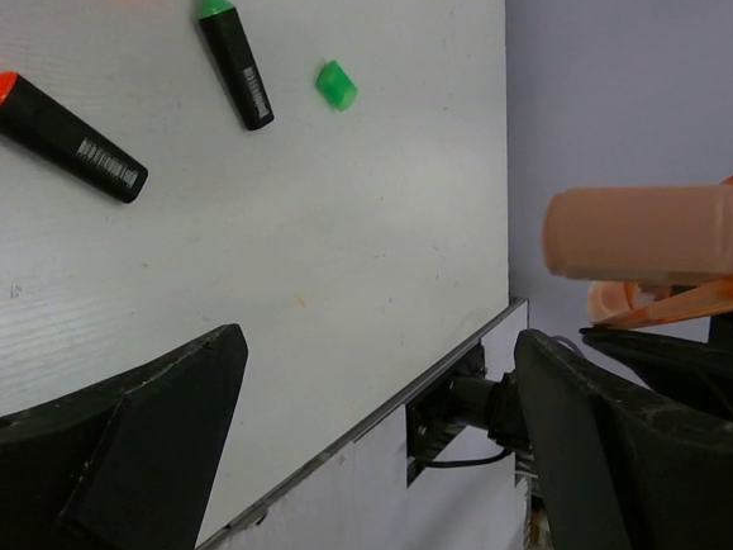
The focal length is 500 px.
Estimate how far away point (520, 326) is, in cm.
85.0
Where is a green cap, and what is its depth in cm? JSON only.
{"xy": [336, 86], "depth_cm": 40.0}
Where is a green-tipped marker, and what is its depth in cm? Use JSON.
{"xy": [220, 23], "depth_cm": 30.3}
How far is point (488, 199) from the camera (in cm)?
70.1
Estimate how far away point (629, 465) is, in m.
0.076
